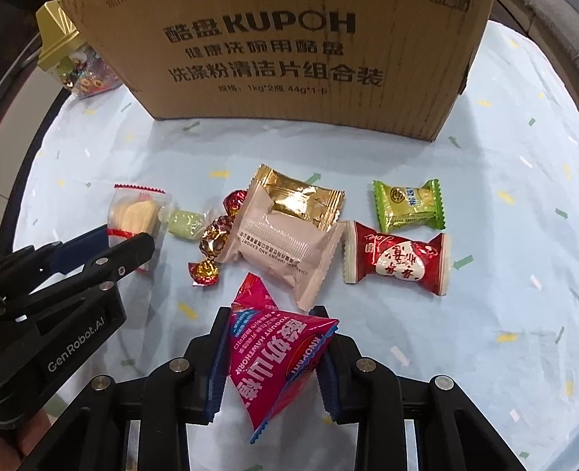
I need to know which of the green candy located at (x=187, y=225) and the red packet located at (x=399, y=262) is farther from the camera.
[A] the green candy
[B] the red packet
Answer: [A] the green candy
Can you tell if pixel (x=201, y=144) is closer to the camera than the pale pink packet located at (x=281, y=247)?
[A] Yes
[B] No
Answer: [B] No
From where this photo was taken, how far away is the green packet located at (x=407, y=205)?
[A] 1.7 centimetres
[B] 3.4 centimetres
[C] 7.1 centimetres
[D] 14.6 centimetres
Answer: [D] 14.6 centimetres
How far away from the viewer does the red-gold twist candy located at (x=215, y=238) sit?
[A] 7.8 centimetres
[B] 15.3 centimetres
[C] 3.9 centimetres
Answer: [B] 15.3 centimetres
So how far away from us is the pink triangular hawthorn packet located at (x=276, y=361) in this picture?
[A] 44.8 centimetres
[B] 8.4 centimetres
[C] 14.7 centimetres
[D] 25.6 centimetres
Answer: [B] 8.4 centimetres
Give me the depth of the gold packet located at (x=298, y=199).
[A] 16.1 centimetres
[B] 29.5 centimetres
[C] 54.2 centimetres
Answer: [A] 16.1 centimetres
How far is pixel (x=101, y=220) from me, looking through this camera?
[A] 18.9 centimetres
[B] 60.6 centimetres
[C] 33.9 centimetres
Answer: [A] 18.9 centimetres
